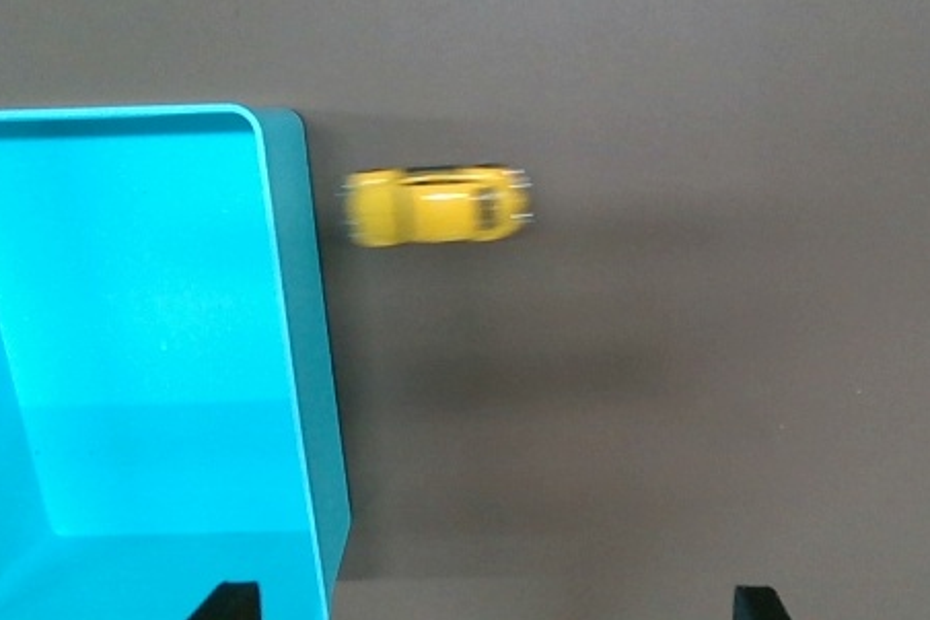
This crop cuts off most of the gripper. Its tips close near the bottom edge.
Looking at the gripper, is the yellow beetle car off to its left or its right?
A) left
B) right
A

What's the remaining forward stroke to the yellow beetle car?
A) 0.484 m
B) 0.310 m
B

